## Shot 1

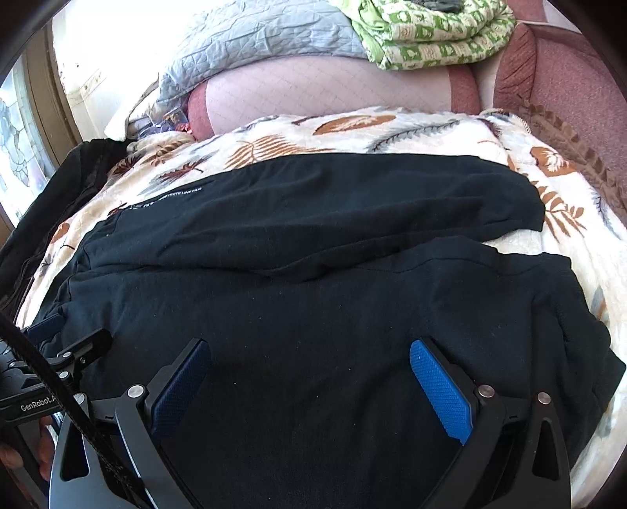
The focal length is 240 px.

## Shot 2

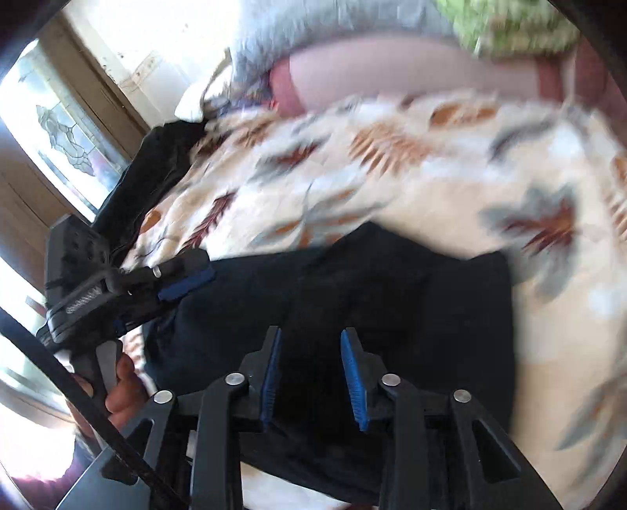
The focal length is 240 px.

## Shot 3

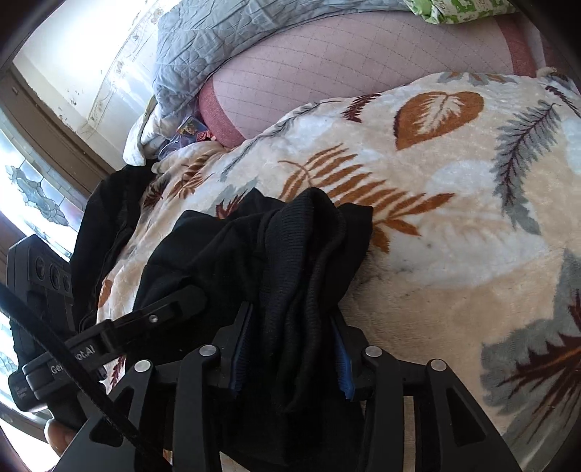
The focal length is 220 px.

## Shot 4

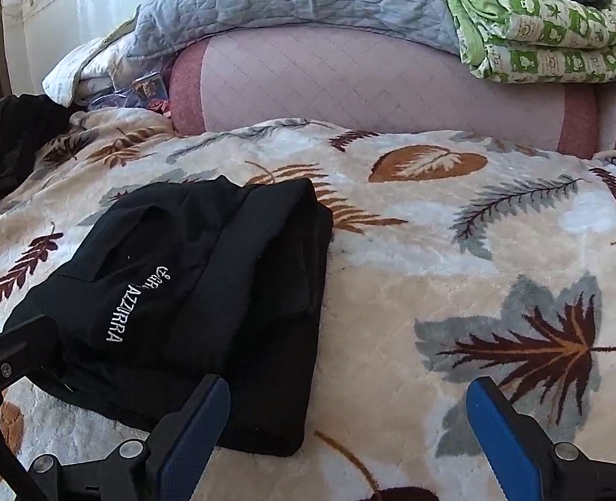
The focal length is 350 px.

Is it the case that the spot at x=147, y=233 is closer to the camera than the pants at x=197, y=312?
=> nope
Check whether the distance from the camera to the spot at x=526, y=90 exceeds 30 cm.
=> yep
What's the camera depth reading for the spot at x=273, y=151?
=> The depth is 41.1 cm.
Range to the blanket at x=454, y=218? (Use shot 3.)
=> Estimated at 11.8 cm.
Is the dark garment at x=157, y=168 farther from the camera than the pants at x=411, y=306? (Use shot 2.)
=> yep
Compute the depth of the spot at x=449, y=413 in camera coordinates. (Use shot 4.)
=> 14.6 cm from the camera.
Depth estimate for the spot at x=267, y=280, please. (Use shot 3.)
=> It's roughly 11.3 cm from the lens.
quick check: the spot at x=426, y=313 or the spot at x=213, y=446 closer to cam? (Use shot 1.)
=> Should be the spot at x=213, y=446.
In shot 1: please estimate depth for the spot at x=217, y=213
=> Estimated at 17.6 cm.
